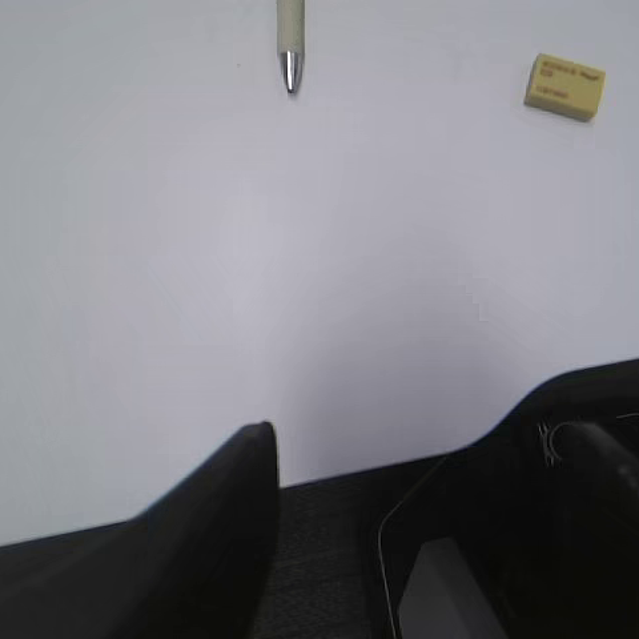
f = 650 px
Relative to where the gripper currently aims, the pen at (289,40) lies 5.4 centimeters to the left and 7.3 centimeters up.
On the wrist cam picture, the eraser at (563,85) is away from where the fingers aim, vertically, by 5.4 centimeters up.
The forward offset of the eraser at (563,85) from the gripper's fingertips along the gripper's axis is 21.1 centimeters.
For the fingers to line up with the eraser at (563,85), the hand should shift 6.9 centimeters to the right.
